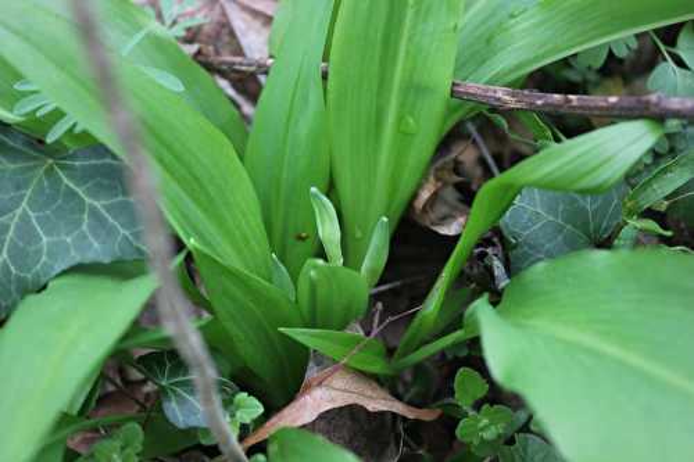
Q1. Give the depth of the brown dry leaf @ <336, 397> relative to the camera. Answer in mm.
A1. Approx. 437 millimeters.

Q2. Give the depth of point <74, 340> relative to the camera. Answer in mm.
A2. Approx. 376 millimeters.

Q3. Give the depth of the broad green leaf @ <537, 171> relative to the camera. Answer in mm.
A3. Approx. 400 millimeters.

Q4. Give the depth of the variegated ivy leaf @ <558, 224> relative to the camera. Answer in mm.
A4. Approx. 470 millimeters.

Q5. Give the depth of the bare stick @ <483, 149> relative to the camera. Answer in mm.
A5. Approx. 547 millimeters.

Q6. Give the depth of point <319, 142> relative to the camera. Answer in mm.
A6. Approx. 464 millimeters.

Q7. Taking depth into account, what's the distance between the broad green leaf @ <537, 171> and point <74, 340> (mm)?
A7. Approx. 158 millimeters.

Q8. So how far away from us is point <88, 193> in this picture (mm)?
A8. Approx. 448 millimeters.

